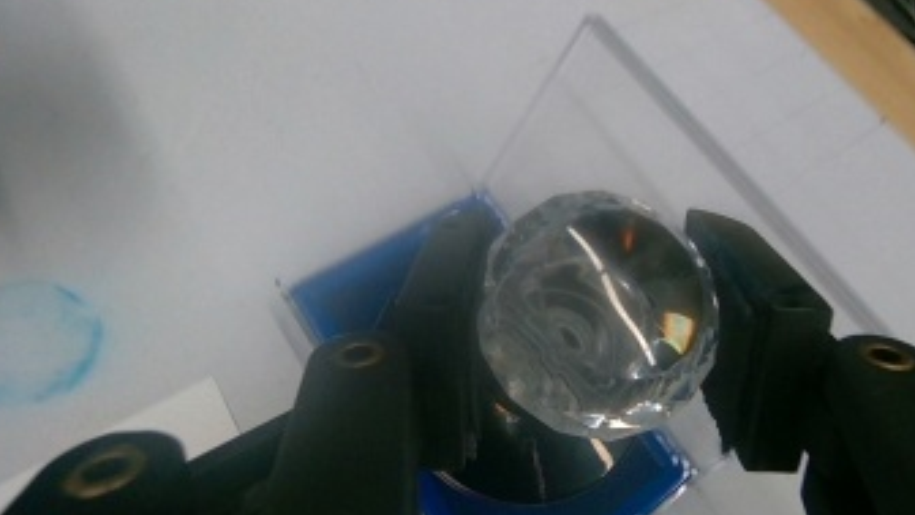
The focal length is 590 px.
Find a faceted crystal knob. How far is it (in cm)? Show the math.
Location: (614, 350)
Edges: (508, 229), (681, 402)
Span in pixels = √((681 - 508)² + (402 - 229)²) = 245 px
True span ≈ 3.4 cm
Depth = focal length · true span / span in pixels = 590 · 3.4 / 245 = 8.2 cm
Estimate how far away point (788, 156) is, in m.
0.300
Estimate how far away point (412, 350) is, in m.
0.077
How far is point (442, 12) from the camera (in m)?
0.300
